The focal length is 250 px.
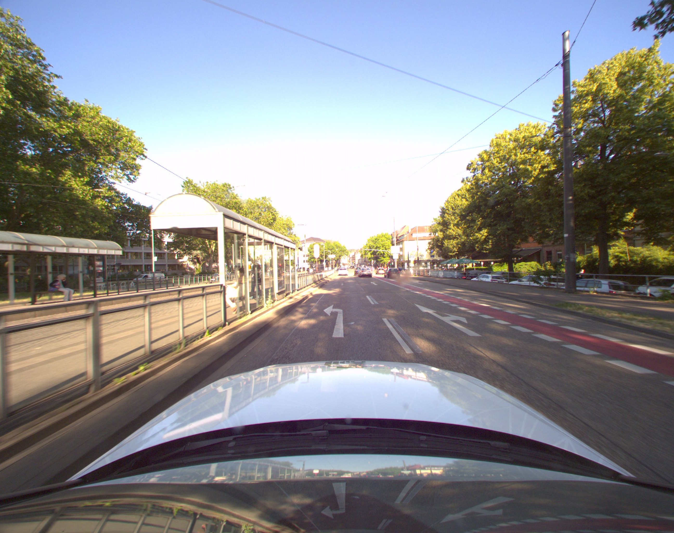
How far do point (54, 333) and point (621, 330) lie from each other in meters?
14.2

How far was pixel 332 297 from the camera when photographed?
12.9 metres

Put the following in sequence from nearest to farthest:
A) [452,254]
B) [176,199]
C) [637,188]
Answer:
1. [176,199]
2. [637,188]
3. [452,254]

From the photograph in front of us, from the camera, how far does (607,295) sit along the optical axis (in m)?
10.9

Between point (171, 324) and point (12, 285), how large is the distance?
36.8ft

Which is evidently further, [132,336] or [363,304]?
[363,304]

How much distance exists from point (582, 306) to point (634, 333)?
3.13 meters

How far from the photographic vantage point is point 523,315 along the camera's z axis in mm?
7746

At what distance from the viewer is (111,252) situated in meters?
13.6

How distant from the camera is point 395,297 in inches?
504

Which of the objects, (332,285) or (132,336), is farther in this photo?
(332,285)

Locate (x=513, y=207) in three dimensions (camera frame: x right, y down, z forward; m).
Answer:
(18.84, -6.28, 27.68)

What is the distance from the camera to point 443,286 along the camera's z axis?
1987cm

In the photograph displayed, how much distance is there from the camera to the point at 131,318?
886 cm

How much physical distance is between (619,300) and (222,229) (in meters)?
13.8

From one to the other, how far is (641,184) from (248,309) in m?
25.3

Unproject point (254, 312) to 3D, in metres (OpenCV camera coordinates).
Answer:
(-2.61, 1.40, 7.56)

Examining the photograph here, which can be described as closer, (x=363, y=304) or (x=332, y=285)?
(x=363, y=304)

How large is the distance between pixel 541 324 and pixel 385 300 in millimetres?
5842

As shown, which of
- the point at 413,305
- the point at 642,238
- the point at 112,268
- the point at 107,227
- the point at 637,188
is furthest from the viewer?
the point at 112,268

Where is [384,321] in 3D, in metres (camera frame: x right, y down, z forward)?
(1.21, 1.56, 7.12)

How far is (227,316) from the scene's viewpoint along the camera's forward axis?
580 cm

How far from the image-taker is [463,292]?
14381mm
